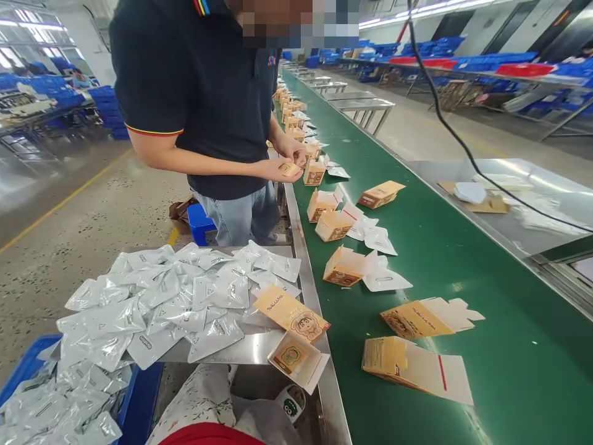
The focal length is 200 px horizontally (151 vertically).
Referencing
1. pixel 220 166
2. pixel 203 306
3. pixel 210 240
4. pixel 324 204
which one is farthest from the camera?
pixel 210 240

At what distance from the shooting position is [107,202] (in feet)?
6.004

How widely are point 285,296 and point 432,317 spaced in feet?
0.862

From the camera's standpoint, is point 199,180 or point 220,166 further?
point 199,180

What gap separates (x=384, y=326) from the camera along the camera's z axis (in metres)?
0.570

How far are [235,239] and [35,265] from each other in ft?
6.646

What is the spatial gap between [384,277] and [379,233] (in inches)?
8.73

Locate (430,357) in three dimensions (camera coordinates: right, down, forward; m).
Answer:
(0.223, 0.311, 0.396)

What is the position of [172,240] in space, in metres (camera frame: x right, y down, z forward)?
(-1.077, 0.212, 1.513)

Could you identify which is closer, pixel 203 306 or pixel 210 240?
pixel 203 306

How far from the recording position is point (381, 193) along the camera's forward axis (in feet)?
2.898

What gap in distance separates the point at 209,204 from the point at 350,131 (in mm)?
1400

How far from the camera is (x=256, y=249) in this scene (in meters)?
0.634

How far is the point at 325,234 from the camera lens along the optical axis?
27.41 inches

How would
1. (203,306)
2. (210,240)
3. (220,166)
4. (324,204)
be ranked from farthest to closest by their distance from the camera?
(210,240) → (324,204) → (220,166) → (203,306)

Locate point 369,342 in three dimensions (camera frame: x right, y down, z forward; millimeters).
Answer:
(154, 352, 474)

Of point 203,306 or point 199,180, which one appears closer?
point 203,306

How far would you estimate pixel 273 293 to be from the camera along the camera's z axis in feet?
1.346

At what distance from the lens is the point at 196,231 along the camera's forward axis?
3.578ft

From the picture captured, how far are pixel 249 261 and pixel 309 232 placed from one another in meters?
0.300

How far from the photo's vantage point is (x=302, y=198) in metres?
1.073

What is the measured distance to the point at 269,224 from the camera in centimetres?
121.1

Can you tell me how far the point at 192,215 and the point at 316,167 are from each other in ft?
2.719
